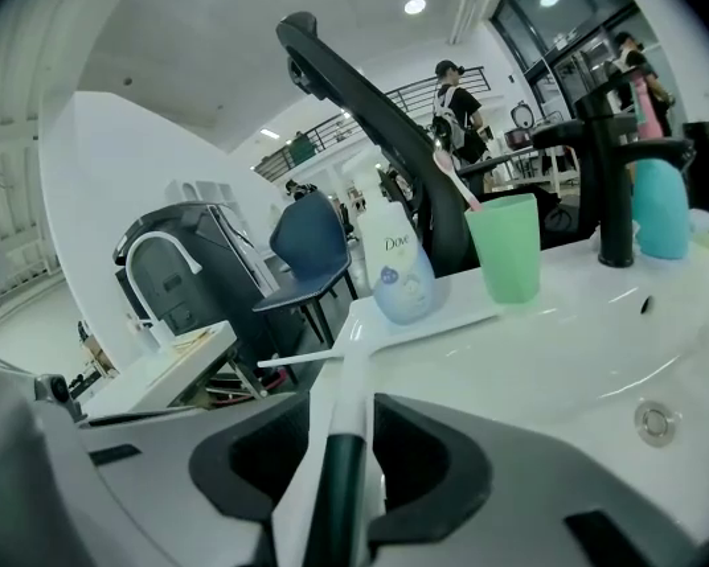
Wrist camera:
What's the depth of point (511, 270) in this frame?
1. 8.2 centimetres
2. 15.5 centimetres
2
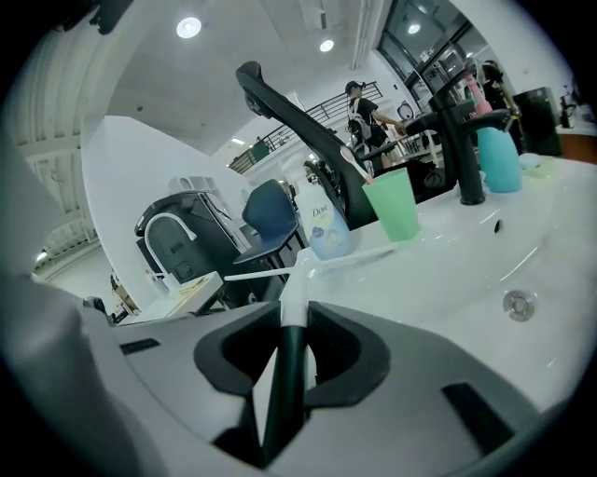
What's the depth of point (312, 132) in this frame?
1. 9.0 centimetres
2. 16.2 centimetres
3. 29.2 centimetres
3
